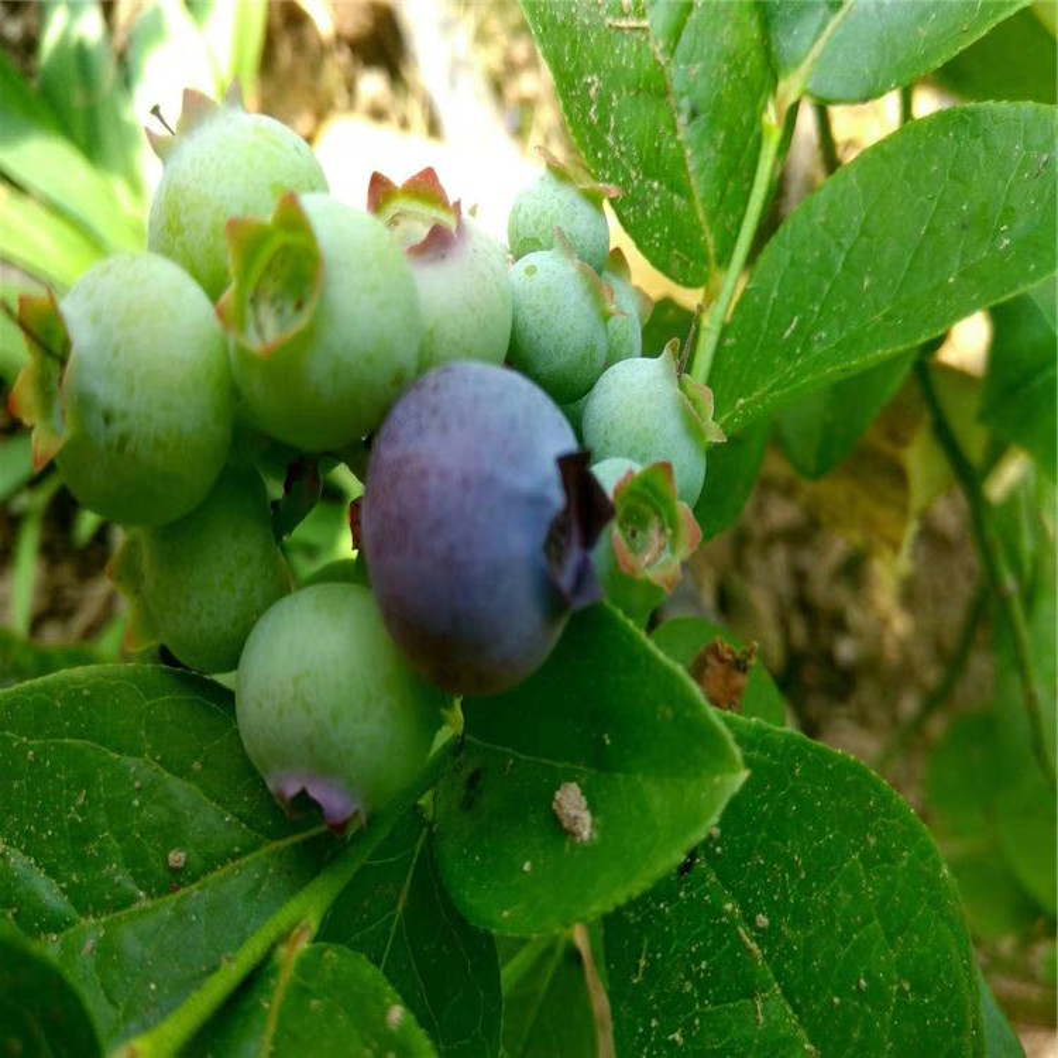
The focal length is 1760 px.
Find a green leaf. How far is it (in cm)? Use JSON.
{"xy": [590, 755], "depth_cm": 7.7}
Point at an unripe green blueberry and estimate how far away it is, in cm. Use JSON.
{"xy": [130, 390], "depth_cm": 7.3}
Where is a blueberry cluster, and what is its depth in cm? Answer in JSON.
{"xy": [391, 392], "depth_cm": 7.5}
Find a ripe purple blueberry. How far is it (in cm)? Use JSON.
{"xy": [480, 526], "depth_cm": 6.8}
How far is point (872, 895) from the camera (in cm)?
8.7
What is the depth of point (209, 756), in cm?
8.6
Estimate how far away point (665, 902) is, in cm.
8.7
